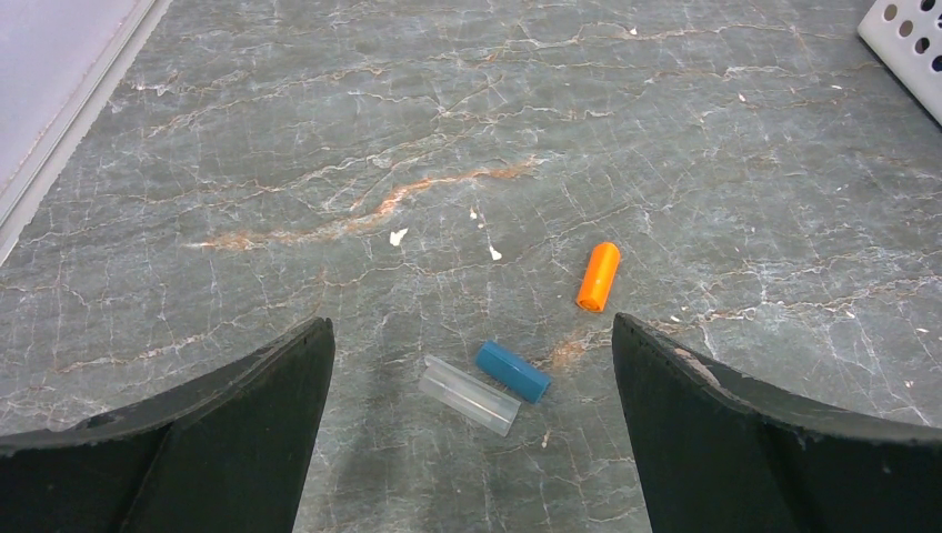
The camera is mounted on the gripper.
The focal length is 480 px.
1. How far does the TCP still need to travel forward to reach the level of the orange pen cap at <603, 263> in inches? A rough figure will do.
2
2. What distance lies between the blue pen cap at <504, 366> and the tips of the gripper in inches? A rough figure will do.
2
3. Left/right offset of the orange pen cap at <603, 263> with respect to the end effector in inches? A rough figure will do.
2 to the right
4. distance gripper fingertips→the white basket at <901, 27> in inches? A rough figure will do.
12
